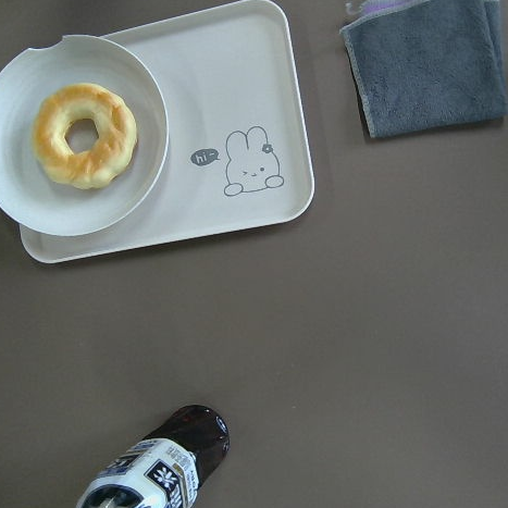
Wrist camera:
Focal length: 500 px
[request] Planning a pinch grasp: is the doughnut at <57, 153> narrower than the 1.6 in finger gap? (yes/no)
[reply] no
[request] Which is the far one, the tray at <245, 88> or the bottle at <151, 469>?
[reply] the tray
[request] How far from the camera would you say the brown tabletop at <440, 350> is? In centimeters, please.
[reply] approx. 45.1 cm
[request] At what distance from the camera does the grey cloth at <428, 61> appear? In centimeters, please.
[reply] approx. 45.7 cm
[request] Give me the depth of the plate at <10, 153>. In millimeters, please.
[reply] approx. 518 mm
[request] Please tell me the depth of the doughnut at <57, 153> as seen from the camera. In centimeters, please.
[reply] approx. 48.7 cm
